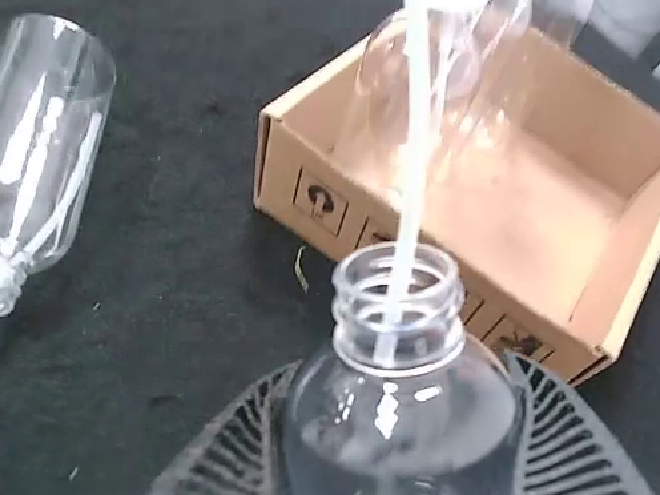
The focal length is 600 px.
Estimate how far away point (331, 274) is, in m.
0.258
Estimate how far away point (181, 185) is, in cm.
25.8
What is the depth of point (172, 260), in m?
0.238
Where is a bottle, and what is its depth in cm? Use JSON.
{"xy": [402, 454], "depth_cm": 10.7}
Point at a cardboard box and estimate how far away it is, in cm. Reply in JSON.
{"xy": [555, 234], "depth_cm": 31.3}
